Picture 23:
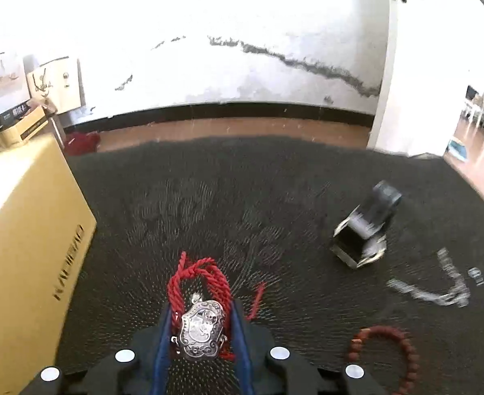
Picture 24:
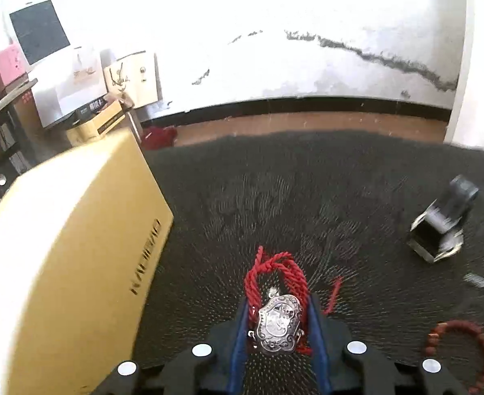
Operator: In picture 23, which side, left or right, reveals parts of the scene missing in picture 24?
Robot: right
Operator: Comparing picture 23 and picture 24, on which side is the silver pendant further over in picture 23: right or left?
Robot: left
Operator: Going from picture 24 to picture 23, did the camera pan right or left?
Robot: right
